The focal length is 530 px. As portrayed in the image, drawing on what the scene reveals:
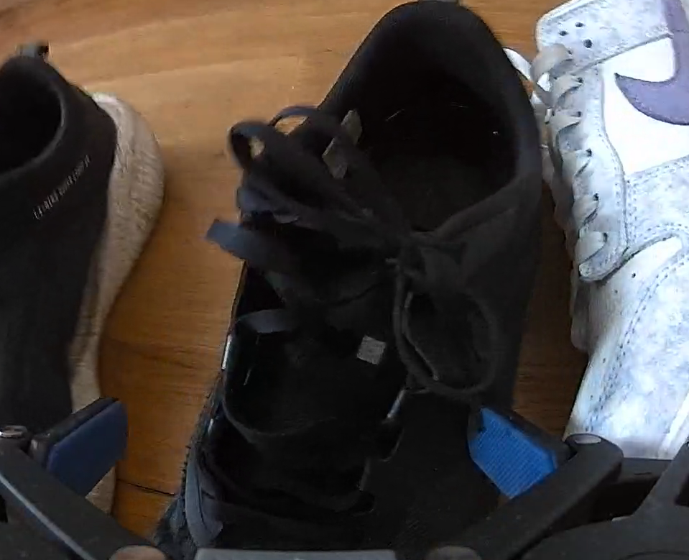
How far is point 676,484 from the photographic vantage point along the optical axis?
0.242 ft

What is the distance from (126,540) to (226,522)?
96mm

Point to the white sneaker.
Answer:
(677, 213)

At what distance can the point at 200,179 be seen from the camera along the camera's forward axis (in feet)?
1.096

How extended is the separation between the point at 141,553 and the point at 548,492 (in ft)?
0.203

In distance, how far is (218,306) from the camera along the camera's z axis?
11.07 inches

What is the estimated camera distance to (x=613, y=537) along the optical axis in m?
0.061

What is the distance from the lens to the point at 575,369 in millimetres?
232

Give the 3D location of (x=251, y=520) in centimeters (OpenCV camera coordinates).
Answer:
(-2.7, 7.2, 14.8)

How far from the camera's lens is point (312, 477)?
0.491 ft

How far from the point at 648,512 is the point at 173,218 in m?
0.306

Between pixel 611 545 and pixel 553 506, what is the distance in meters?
0.014

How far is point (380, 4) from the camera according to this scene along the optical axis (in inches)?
15.70

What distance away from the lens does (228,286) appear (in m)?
0.286

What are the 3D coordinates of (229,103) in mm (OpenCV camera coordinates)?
(-81, -129, 366)
